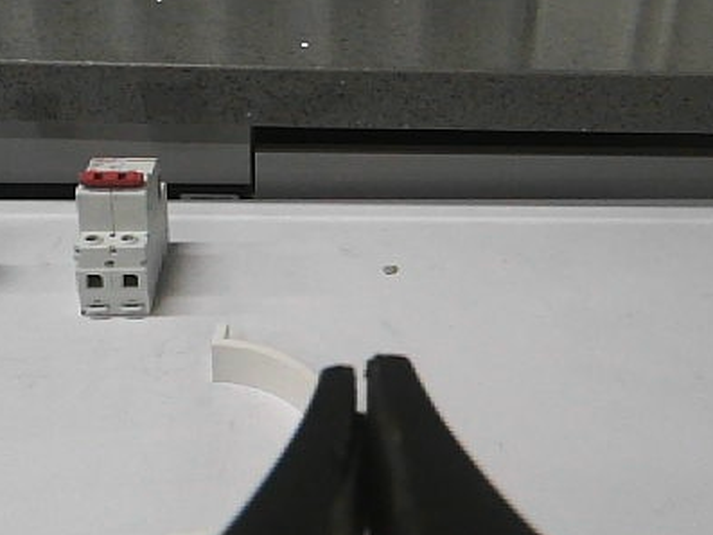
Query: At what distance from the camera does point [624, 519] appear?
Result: 35.8 centimetres
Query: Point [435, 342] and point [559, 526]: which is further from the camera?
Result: point [435, 342]
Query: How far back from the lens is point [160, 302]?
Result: 48.0 centimetres
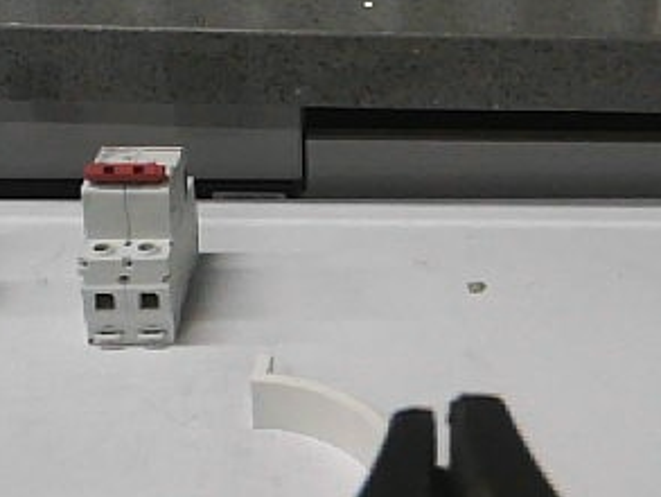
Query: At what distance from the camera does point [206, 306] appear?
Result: 50.3 centimetres
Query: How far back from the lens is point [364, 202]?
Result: 58.9 centimetres
